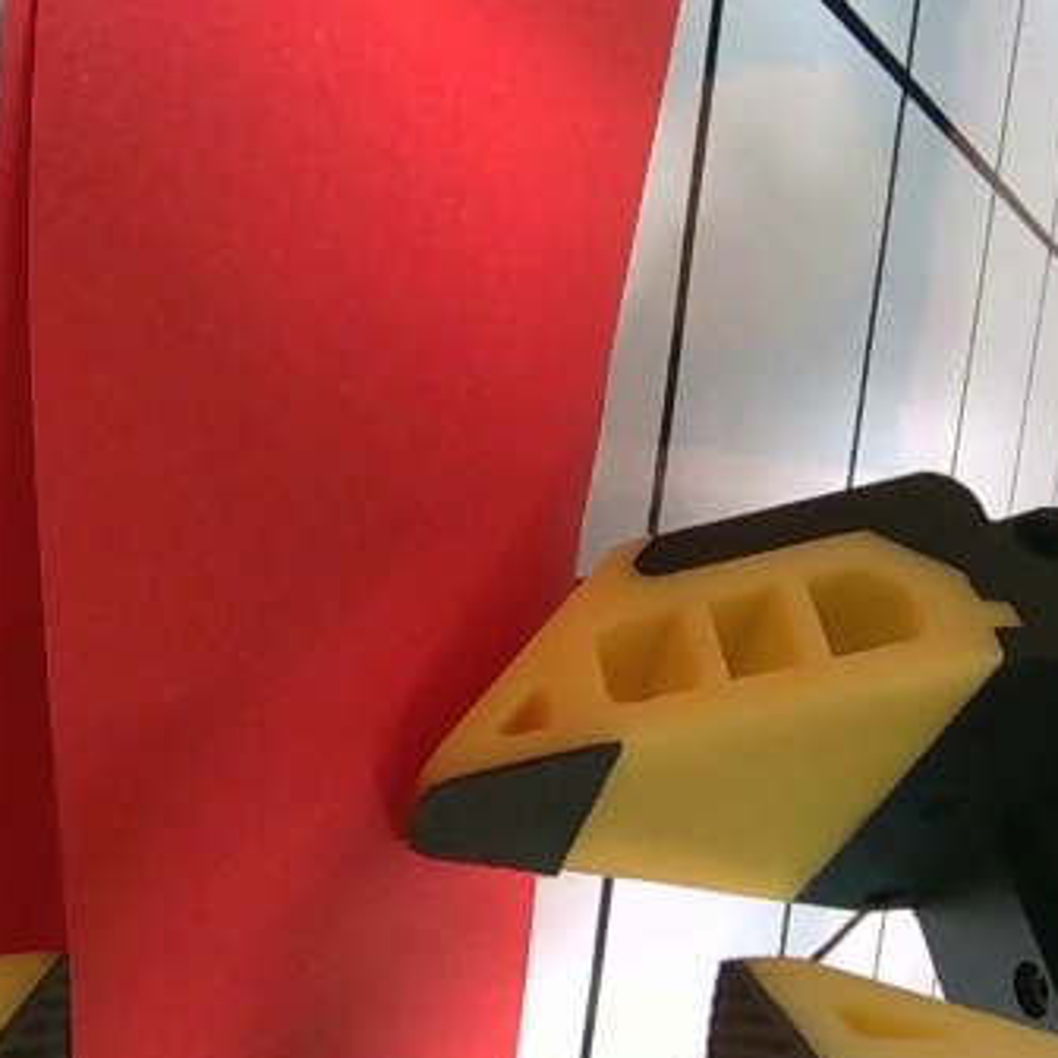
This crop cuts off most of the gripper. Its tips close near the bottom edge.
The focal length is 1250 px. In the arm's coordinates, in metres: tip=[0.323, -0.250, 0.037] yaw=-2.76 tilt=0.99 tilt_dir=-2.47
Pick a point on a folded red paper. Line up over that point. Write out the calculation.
Folded red paper: at (332, 426)
Where the gripper would land: (145, 910)
Error right in the picture ~ 0.026 m
Error up in the picture ~ 0.040 m
Picture right, in the arm's axes = (cos(yaw), sin(yaw)) = (cos(-2.76), sin(-2.76)) = (-0.928, -0.372)
Picture up, in the arm's axes = (-sin(yaw), cos(yaw)) = (0.372, -0.928)
Move = error right * picture right + error up * picture up = 0.026 * (-0.928, -0.372) + 0.040 * (0.372, -0.928) = (-0.009, -0.047) m
Goal = tip + move = (0.323, -0.250) + (-0.009, -0.047) = (0.314, -0.297) m
Distance to move = sqrt((-0.009)**2 + (-0.047)**2) = 0.048 m
Already lined up (within 0.02 m)? 0.048 >= 0.02, so no
